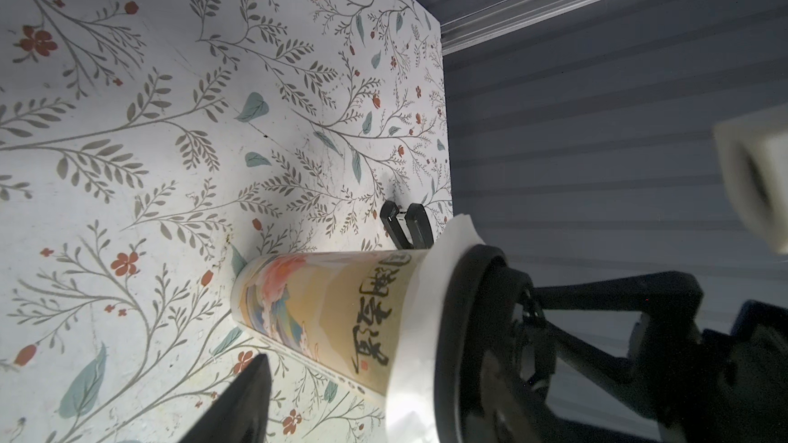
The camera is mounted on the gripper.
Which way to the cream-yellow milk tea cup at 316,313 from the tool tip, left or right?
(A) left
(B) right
(A) left
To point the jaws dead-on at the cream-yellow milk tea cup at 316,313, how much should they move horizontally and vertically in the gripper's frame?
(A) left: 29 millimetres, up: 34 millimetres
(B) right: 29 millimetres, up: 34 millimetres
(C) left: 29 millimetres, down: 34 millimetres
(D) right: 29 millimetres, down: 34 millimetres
(C) left: 29 millimetres, down: 34 millimetres
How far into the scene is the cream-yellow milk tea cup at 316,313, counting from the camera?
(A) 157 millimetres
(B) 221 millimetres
(A) 157 millimetres
